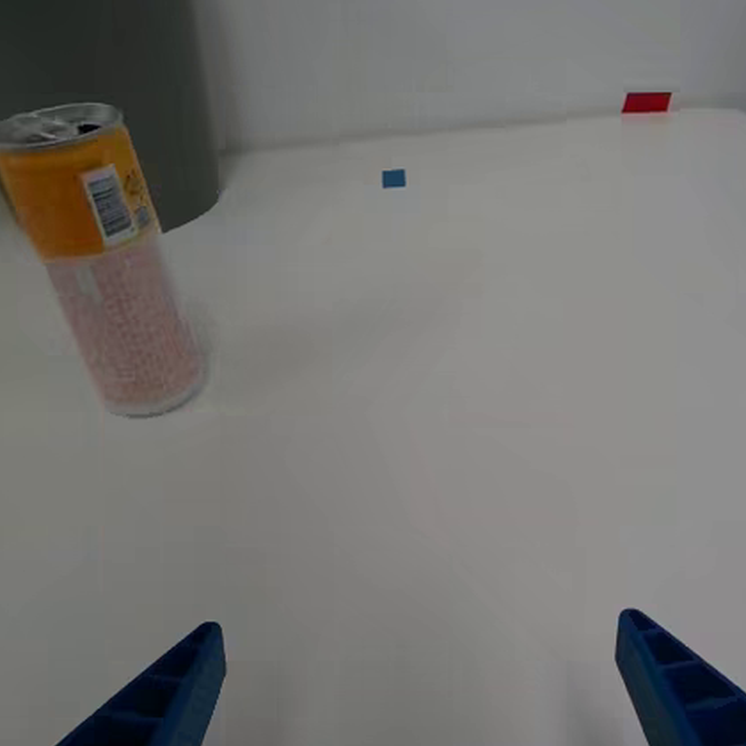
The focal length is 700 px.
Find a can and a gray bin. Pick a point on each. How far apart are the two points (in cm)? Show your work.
Can: at (114, 265), depth: about 29.0 cm
Gray bin: at (105, 27), depth: about 41.9 cm
Offset across the image: about 18.8 cm
Depth offset = 41.9 - 29.0 = 12.9 cm
Total distance = sqrt(offset across the image^2 + depth offset^2) = sqrt(18.8^2 + 12.9^2) = 22.8 cm
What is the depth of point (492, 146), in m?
0.614
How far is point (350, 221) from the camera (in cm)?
50.7
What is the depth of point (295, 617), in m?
0.247
